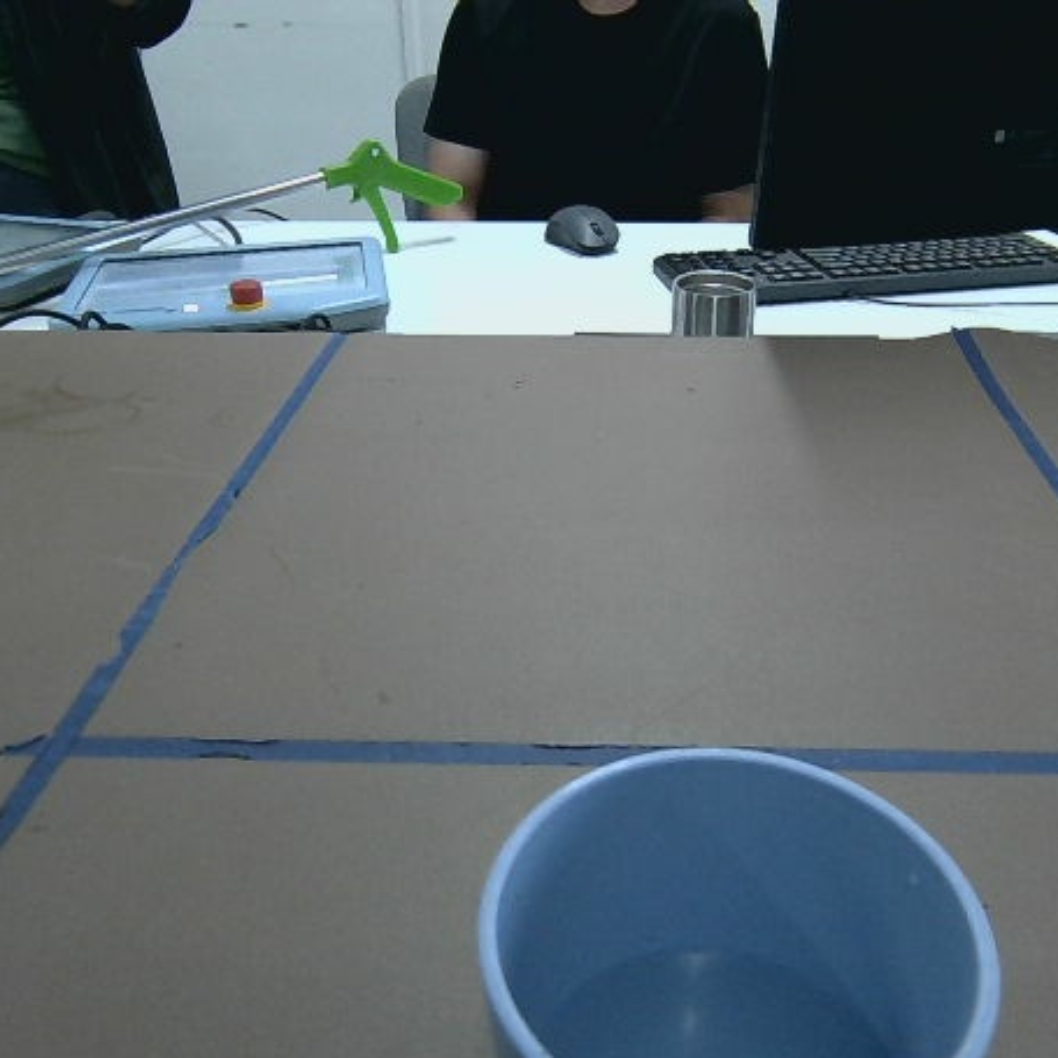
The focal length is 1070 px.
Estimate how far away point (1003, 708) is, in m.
0.377
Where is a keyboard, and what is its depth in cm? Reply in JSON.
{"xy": [1017, 256], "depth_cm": 116.3}
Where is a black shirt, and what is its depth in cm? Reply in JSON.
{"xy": [624, 115], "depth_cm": 145.5}
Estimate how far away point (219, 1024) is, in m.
0.268
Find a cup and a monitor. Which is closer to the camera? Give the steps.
Cup: pixel (721, 931), depth: about 21.5 cm
Monitor: pixel (924, 117), depth: about 72.5 cm
Depths: 21.5 < 72.5
Closer: cup
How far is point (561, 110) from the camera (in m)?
1.468
